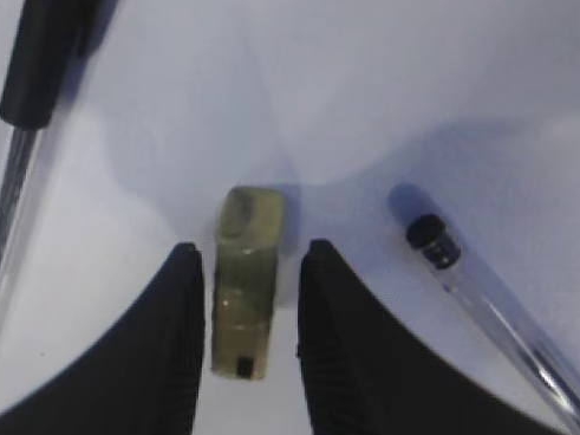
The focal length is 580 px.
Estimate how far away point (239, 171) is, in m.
0.123
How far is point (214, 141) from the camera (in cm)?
12.1
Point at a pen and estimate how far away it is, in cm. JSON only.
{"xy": [469, 280], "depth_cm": 12.6}
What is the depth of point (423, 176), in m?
0.119
